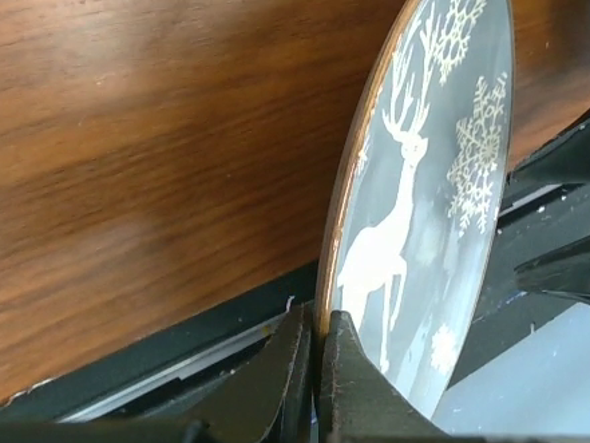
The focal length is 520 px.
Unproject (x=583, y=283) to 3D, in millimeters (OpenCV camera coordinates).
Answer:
(122, 26, 208)

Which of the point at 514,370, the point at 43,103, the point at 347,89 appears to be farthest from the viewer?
the point at 514,370

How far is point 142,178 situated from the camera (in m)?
0.194

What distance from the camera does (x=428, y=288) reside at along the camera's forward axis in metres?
0.241

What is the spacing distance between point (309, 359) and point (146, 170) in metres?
0.118

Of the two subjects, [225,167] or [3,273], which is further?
[225,167]

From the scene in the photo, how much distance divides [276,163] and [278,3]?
6.2cm

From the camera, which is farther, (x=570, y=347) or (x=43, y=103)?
(x=570, y=347)

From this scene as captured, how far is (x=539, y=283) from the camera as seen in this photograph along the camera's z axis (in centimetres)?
21.8

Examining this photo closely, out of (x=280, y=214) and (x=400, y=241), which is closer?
(x=400, y=241)

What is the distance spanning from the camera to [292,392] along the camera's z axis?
8.7cm

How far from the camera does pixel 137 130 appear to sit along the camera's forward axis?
186 millimetres

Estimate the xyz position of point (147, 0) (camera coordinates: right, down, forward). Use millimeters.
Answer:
(-46, -70, 171)

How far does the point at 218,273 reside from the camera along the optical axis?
0.747 ft

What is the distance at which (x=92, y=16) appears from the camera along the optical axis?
0.544 feet

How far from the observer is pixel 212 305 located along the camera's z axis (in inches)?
9.15

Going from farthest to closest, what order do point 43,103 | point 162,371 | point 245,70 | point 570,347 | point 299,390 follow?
point 570,347 > point 162,371 > point 245,70 > point 43,103 > point 299,390

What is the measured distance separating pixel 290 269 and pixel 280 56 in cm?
9.7

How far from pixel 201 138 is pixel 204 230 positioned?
38 millimetres

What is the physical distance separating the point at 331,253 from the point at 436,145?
0.108 meters

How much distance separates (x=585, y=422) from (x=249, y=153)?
52.7cm

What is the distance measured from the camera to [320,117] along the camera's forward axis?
220mm

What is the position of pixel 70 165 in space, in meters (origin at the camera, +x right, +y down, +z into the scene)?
(-0.074, -0.019, 0.181)
